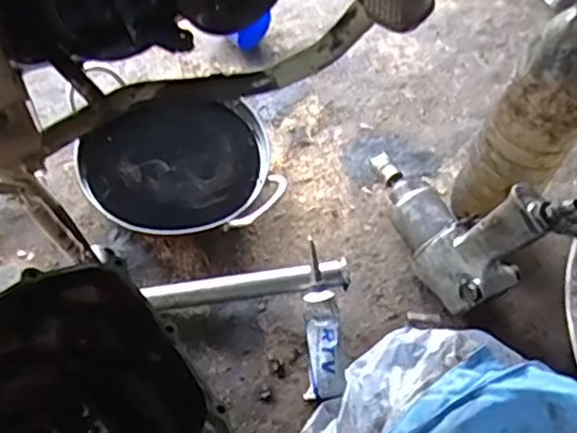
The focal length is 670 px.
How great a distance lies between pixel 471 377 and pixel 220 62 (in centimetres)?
53.0

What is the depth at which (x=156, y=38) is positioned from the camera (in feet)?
1.621

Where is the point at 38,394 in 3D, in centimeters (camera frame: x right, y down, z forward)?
(-18.0, 12.8, 47.6)

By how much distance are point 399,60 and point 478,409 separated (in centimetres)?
52.8

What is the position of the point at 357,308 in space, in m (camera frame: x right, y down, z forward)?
(0.076, 0.101, 0.731)

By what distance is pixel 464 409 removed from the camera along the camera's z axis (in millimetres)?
553

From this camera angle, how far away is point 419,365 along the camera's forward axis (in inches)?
24.34

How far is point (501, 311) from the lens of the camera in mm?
742

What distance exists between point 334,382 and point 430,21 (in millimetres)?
556

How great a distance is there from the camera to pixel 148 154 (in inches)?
30.13

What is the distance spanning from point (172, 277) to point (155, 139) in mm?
167

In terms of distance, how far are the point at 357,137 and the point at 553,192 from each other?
0.822 ft

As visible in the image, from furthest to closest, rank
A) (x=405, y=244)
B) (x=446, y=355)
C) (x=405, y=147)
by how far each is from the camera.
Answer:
(x=405, y=147) > (x=405, y=244) > (x=446, y=355)

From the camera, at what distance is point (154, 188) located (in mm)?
752

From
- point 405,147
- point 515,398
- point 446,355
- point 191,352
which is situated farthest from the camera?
point 405,147

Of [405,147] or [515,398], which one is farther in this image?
[405,147]

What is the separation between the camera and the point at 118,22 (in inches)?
18.66

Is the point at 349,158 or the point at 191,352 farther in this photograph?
the point at 349,158

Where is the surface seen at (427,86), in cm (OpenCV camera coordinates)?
(18.7, -17.5, 90.3)

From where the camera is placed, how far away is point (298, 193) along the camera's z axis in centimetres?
80.4

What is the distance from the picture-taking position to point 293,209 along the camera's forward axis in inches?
31.20

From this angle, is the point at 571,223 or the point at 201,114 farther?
the point at 201,114

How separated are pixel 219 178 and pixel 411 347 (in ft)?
0.953
